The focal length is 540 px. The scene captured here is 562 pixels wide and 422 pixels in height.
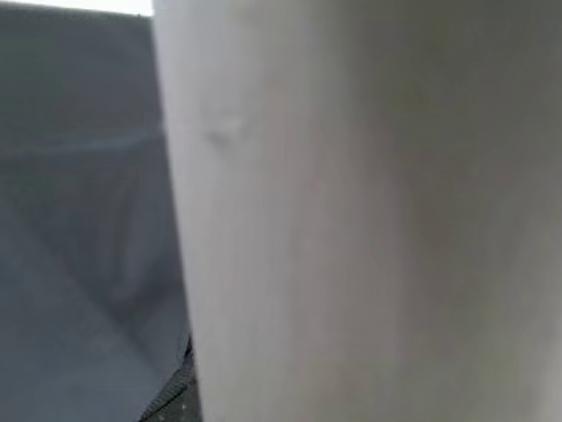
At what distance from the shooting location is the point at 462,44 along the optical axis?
0.127 ft

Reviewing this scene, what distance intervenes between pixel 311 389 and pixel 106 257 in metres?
0.246

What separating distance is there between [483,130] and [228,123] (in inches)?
0.84

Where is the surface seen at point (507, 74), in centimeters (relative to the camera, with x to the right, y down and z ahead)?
(1.7, -1.0, 3.9)

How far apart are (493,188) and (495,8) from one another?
0.043 feet

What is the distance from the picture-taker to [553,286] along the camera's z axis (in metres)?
0.044

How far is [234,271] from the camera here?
0.169ft

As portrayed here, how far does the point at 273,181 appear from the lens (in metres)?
0.046

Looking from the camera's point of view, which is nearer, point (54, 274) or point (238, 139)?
point (238, 139)

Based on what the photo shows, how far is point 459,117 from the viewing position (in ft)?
0.131

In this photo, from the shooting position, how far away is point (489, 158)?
0.040 m

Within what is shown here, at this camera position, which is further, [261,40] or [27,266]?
[27,266]

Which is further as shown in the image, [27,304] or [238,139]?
[27,304]

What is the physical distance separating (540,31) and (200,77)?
0.028 metres

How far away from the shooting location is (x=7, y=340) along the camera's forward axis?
0.720 ft

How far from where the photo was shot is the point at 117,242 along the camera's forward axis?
288 mm

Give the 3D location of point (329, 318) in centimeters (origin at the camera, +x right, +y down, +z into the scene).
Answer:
(0.4, 1.0, 4.7)

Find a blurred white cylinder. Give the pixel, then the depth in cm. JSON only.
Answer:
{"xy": [417, 240], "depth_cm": 4.3}
